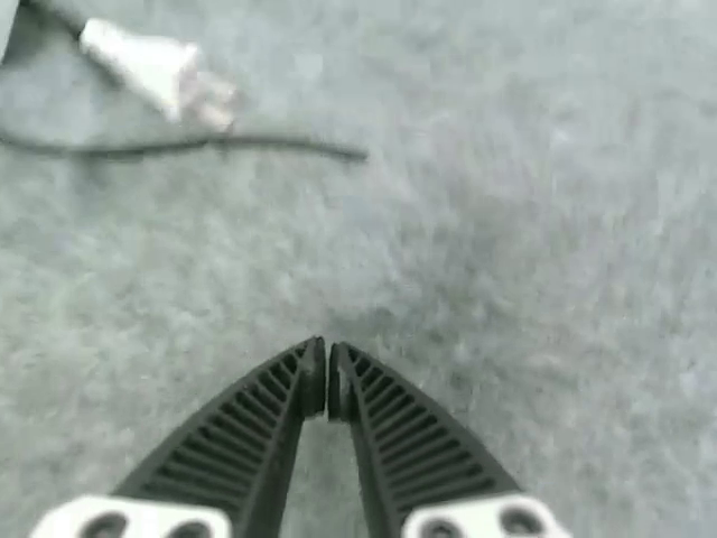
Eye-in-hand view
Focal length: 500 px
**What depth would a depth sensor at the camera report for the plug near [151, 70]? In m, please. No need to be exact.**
0.16

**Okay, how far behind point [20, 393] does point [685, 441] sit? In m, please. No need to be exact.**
0.04

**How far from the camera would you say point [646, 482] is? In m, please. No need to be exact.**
0.17

